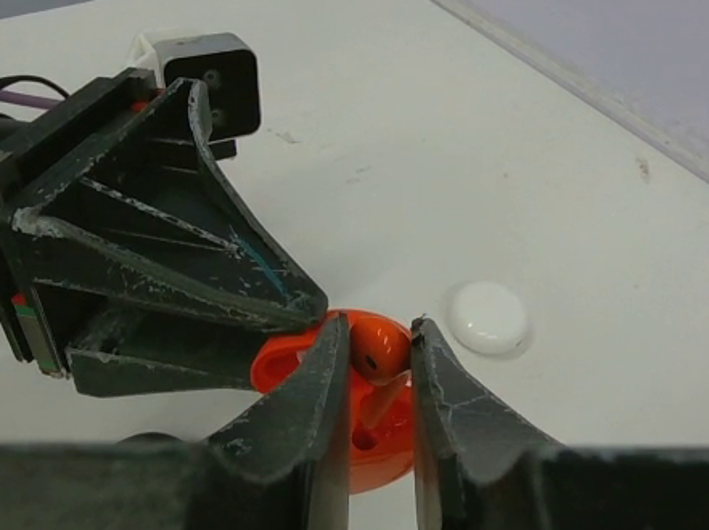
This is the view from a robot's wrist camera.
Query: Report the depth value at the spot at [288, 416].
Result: 0.088 m
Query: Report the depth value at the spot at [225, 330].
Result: 0.184 m
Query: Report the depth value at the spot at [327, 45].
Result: 0.586 m
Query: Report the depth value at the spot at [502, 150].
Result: 0.505 m
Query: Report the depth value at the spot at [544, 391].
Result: 0.355 m
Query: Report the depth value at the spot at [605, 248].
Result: 0.439 m
